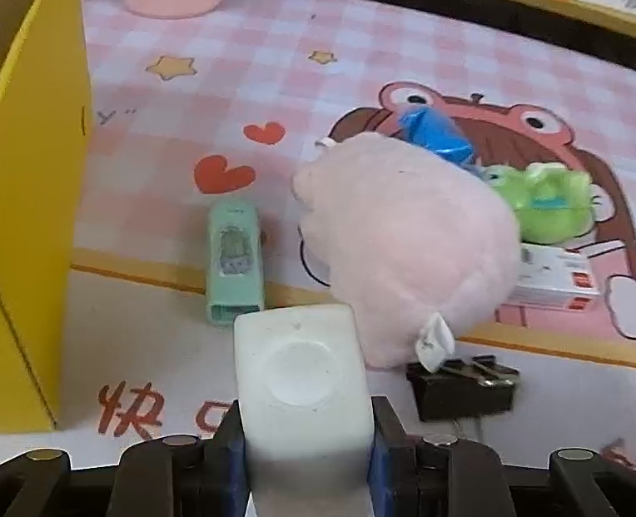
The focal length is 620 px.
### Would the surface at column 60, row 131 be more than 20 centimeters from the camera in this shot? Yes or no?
Yes

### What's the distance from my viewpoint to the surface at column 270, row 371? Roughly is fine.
13 centimeters

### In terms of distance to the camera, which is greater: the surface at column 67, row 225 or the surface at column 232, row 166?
The surface at column 232, row 166

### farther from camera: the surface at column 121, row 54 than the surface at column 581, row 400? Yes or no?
Yes

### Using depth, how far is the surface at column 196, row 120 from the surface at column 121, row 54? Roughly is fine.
11 centimeters

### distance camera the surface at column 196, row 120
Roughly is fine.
37 centimeters

